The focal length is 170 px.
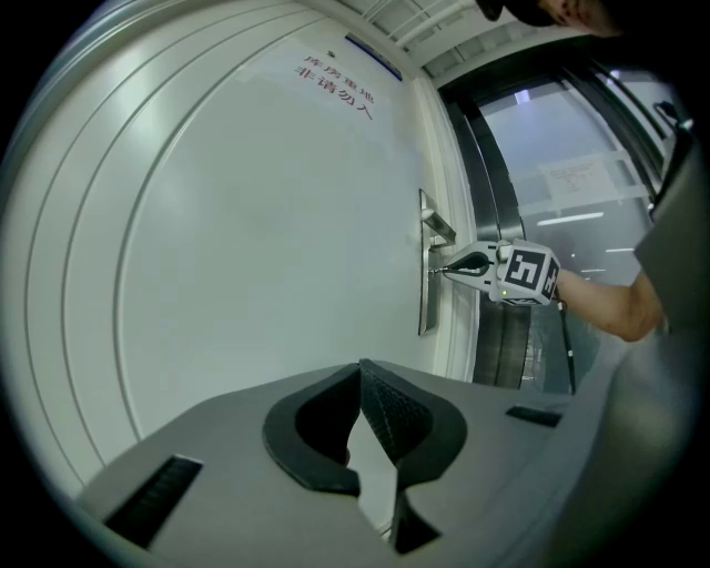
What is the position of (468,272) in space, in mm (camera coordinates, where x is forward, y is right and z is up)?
(288, 213, 18)

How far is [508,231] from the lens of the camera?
1.930ft

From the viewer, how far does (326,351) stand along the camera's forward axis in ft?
0.648

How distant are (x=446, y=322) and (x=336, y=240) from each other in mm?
321

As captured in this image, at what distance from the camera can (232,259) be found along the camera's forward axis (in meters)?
0.139

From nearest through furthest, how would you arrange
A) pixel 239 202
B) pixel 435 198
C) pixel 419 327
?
pixel 239 202, pixel 419 327, pixel 435 198

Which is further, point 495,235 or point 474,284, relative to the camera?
point 495,235

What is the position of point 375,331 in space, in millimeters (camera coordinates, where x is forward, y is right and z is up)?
(250, 26, -77)

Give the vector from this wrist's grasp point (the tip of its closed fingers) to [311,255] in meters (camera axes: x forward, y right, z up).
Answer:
(0.082, -0.064, 0.084)

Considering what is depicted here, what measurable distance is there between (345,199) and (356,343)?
0.682ft

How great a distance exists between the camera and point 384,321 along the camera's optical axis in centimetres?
26.3

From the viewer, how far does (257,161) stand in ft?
0.497

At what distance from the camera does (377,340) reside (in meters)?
0.252

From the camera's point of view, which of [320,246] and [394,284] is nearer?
[320,246]

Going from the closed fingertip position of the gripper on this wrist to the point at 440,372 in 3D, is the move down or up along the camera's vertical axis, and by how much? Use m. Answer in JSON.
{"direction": "down", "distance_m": 0.166}

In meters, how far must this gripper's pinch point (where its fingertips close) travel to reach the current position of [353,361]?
0.126

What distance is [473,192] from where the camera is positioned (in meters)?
0.646

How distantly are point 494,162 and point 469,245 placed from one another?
0.845 metres

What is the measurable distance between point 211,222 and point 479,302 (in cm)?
78.8

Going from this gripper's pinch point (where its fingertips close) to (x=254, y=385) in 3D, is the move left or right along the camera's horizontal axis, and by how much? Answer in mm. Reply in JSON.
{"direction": "left", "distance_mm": 116}

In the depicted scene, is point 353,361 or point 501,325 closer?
point 353,361

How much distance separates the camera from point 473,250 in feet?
0.923

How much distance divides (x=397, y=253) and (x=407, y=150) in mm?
300

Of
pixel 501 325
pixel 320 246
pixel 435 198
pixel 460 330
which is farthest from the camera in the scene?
pixel 501 325

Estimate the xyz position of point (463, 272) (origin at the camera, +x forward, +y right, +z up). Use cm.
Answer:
(29.6, 20.5, 1.8)

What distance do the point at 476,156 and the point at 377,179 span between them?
0.871 meters

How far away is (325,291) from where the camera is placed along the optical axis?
0.663ft
